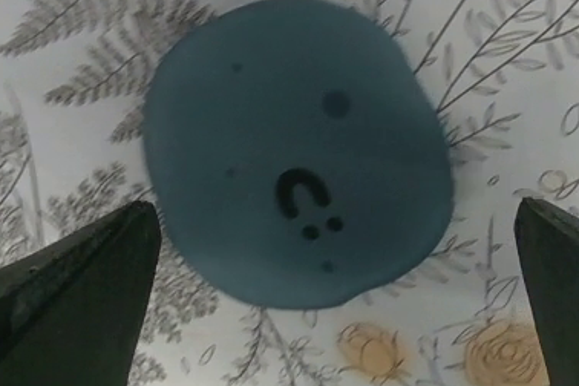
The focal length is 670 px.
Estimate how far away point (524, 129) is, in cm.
15.8
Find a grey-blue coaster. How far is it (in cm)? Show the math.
Pixel: (294, 141)
Endpoints: (230, 14), (356, 294)
Apparent size = √((356 - 230)² + (294 - 14)²) = 307 px
Real size ≈ 8.3 cm
Depth = focal length · real size / apparent size = 670 · 8.3 / 307 = 18.1 cm
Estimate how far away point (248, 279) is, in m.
0.19
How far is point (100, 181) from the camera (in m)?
0.19
